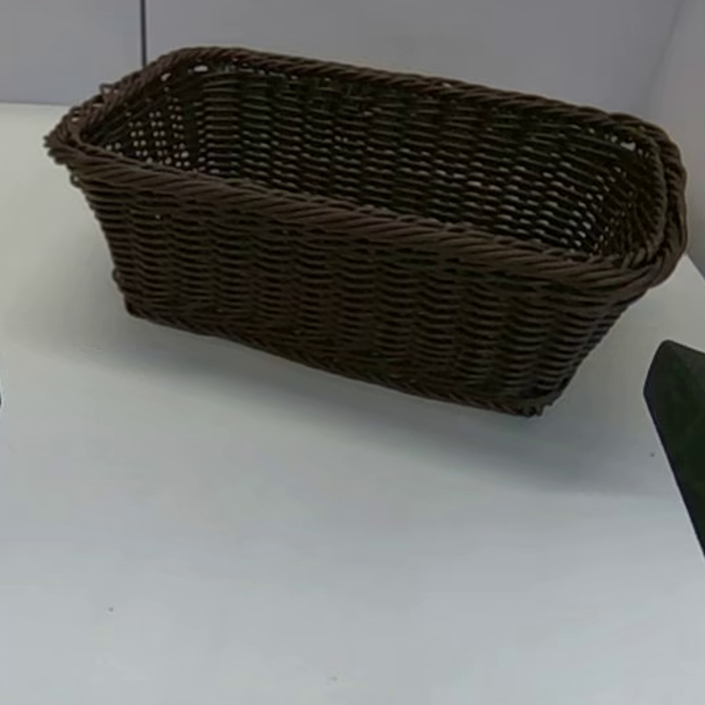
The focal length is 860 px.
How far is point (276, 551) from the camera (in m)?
0.340
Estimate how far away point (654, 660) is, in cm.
30.5
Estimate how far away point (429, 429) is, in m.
0.401
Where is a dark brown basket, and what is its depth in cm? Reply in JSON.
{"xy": [407, 227], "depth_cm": 34.3}
